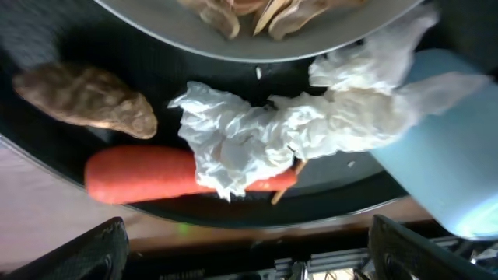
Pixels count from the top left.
Input: Determine whether the brown food scrap at (86, 95) is narrower than 1 cm.
[A] Yes
[B] No
Output: [B]
Input: please estimate depth for the napkin at (257, 135)
[A] 21.4 cm
[B] 14.6 cm
[C] 9.9 cm
[D] 6.8 cm
Output: [B]
